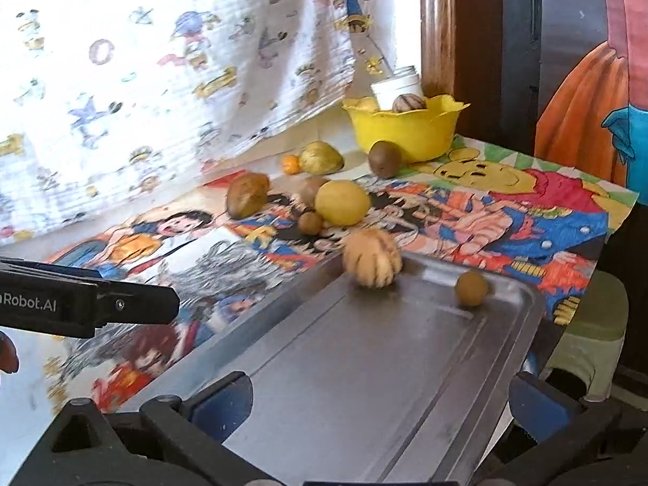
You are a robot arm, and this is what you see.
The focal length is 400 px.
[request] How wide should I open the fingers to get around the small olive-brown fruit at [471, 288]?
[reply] Approx. 2.7 centimeters
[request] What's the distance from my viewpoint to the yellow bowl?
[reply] Approx. 57.8 centimeters
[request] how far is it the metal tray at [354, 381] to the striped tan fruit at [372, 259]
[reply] Approx. 11.1 centimeters
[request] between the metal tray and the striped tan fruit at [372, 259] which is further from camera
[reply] The striped tan fruit
